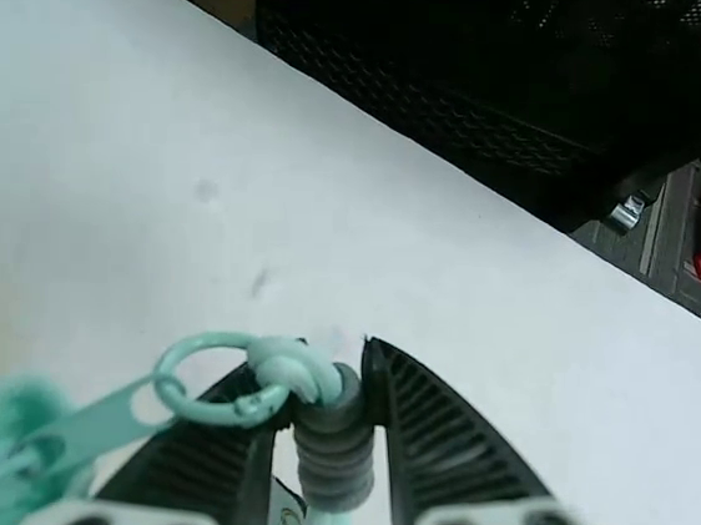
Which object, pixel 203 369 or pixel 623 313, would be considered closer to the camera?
pixel 203 369

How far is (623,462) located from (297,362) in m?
0.29

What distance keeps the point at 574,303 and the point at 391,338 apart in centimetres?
13.3

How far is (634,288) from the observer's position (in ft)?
1.27

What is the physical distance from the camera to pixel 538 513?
3.11 inches

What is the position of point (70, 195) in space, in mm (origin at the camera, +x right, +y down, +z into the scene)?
(-146, -35, 298)

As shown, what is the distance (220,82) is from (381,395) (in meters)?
0.28

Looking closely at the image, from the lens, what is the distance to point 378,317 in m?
0.32

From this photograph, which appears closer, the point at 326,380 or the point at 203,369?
the point at 326,380

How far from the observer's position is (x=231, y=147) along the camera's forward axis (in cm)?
33.6

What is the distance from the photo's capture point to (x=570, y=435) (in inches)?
13.07

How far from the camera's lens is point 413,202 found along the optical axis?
14.15 inches

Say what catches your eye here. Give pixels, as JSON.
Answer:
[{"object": "grey-beaded pull cord", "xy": [327, 443]}]

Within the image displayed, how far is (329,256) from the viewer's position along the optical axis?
1.076 feet

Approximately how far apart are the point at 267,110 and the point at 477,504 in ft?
1.01

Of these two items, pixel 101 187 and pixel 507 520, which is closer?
pixel 507 520

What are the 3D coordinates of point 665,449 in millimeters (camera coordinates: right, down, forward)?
(196, 116, 347)

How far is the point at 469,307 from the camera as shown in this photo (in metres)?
0.34
